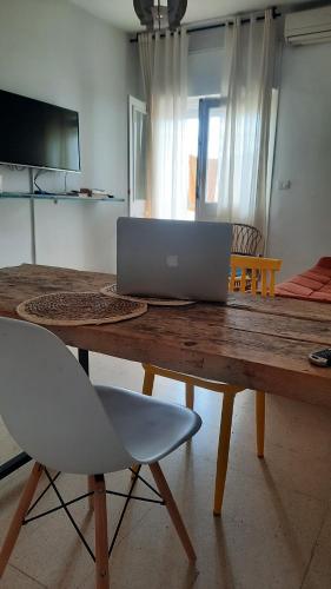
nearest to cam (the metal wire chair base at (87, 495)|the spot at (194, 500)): The metal wire chair base at (87, 495).
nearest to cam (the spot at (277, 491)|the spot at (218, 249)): The spot at (218, 249).
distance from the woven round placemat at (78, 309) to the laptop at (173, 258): 0.32 m.
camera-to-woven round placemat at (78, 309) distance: 1.56 m.
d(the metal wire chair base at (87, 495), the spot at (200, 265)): 0.73 m.
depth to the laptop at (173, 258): 1.61 m.
